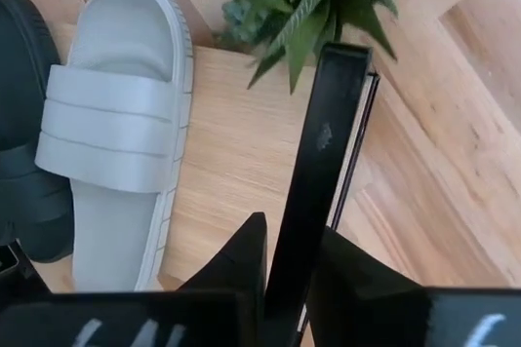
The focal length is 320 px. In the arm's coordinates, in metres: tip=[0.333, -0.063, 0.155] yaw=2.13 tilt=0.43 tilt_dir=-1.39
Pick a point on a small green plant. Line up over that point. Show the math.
Small green plant: pixel (312, 23)
Where the gripper would land: (347, 156)
Gap right in the picture ≈ -0.012 m
Gap up in the picture ≈ 0.084 m
Picture right, in the arm's axes = (cos(yaw), sin(yaw)) = (cos(2.13), sin(2.13)) = (-0.531, 0.848)
Picture up, in the arm's axes = (-sin(yaw), cos(yaw)) = (-0.848, -0.531)
Move = gap right * picture right + gap up * picture up = -0.012 * (-0.531, 0.848) + 0.084 * (-0.848, -0.531) = (-0.065, -0.055) m
Target = tip + move = (0.333, -0.063) + (-0.065, -0.055) = (0.268, -0.118) m
Distance to move = sqrt((-0.065)^2 + (-0.055)^2) = 0.085 m
Lined up before moving (within 0.02 m)? 0.085 >= 0.02, so no
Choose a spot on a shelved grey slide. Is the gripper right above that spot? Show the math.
Shelved grey slide: pixel (119, 90)
Where the gripper would land: (347, 156)
Gap right in the picture ≈ -0.131 m
Gap up in the picture ≈ 0.051 m
Picture right, in the arm's axes = (cos(yaw), sin(yaw)) = (cos(2.13), sin(2.13)) = (-0.531, 0.848)
Picture up, in the arm's axes = (-sin(yaw), cos(yaw)) = (-0.848, -0.531)
Move = gap right * picture right + gap up * picture up = -0.131 * (-0.531, 0.848) + 0.051 * (-0.848, -0.531) = (0.026, -0.138) m
Target = tip + move = (0.333, -0.063) + (0.026, -0.138) = (0.359, -0.201) m
Distance to move = sqrt(0.026^2 + (-0.138)^2) = 0.140 m
Lined up (within 0.02 m)? 0.140 >= 0.02, so no
